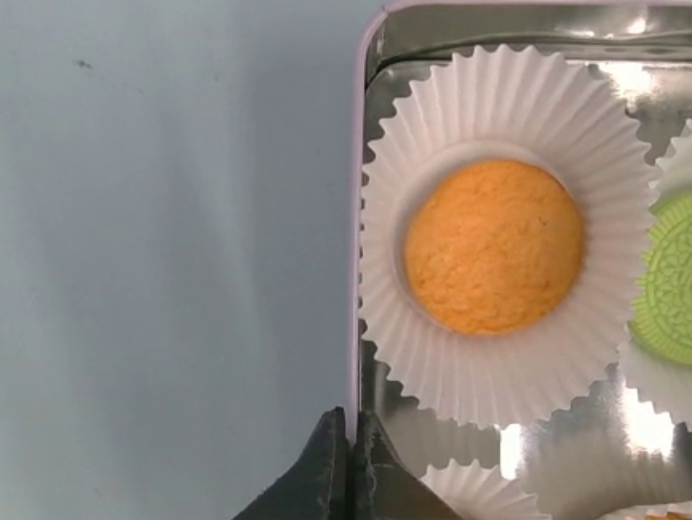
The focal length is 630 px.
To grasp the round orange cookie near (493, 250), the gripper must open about 4.2 cm.
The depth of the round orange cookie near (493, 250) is 14.6 cm.
